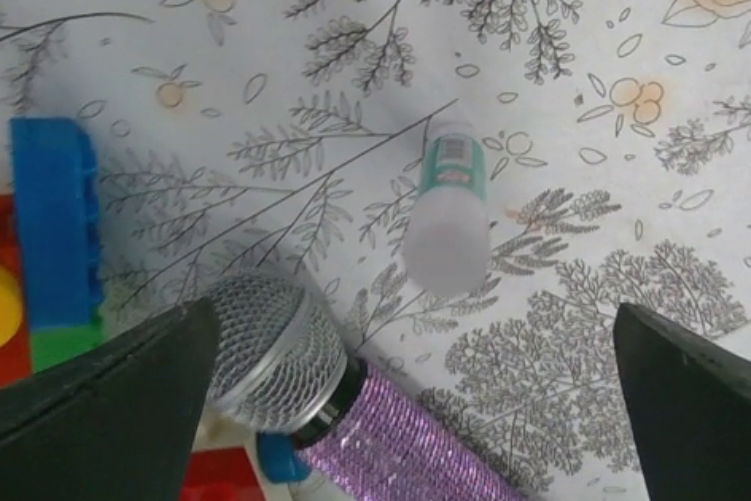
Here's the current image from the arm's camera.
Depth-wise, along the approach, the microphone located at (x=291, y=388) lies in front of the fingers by 0.8 inches.
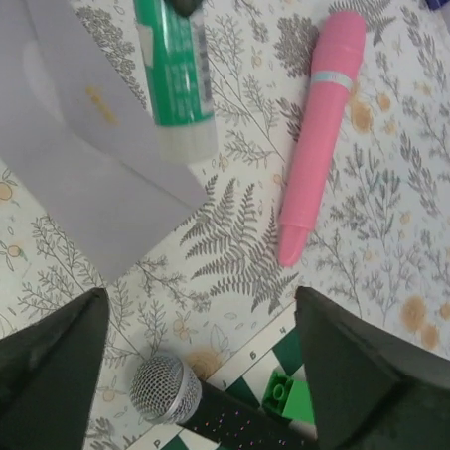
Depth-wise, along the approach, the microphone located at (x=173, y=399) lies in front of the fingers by 1.1 inches.
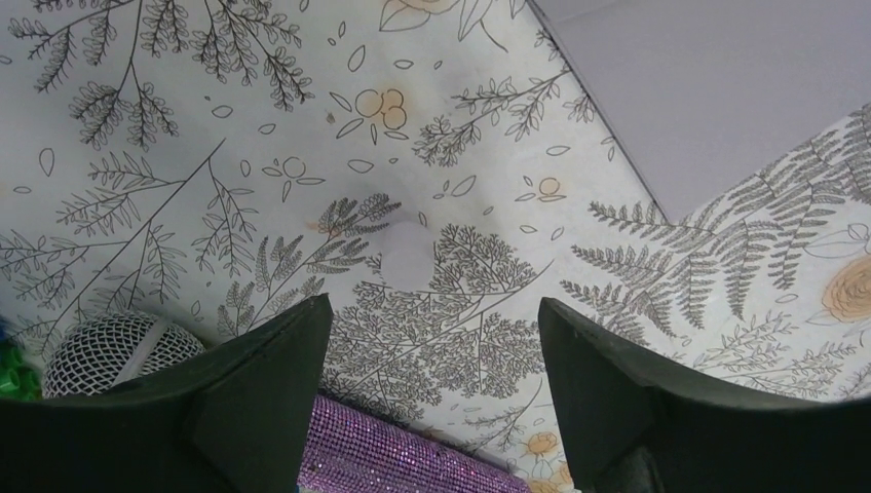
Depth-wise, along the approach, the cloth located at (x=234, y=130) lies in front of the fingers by 1.9 inches.
